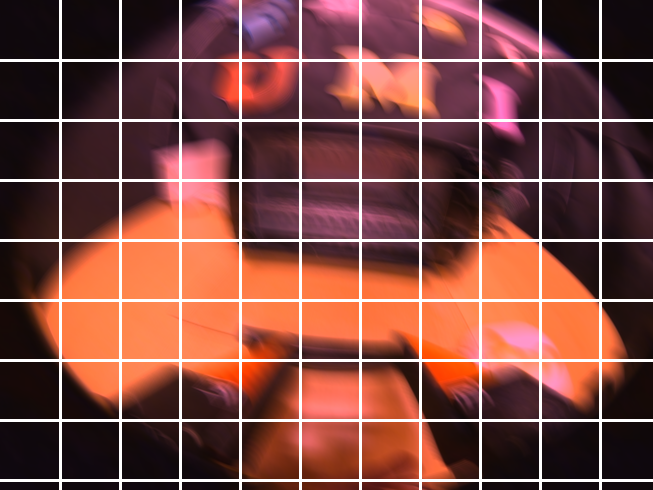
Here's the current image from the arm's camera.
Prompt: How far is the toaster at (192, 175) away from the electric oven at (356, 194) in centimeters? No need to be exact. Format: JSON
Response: {"result_cm": 37}

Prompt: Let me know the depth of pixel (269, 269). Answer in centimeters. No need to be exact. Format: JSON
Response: {"result_cm": 27}

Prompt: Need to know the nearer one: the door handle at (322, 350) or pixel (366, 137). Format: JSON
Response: {"result": "door handle at (322, 350)"}

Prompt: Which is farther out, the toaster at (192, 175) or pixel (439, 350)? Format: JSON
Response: {"result": "toaster at (192, 175)"}

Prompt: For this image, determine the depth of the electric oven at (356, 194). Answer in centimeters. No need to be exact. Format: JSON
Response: {"result_cm": 41}

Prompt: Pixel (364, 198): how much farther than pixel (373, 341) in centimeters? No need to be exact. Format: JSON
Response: {"result_cm": 23}

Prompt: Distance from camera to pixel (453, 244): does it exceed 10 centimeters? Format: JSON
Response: {"result": true}

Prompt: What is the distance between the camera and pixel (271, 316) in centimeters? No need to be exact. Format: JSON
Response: {"result_cm": 20}

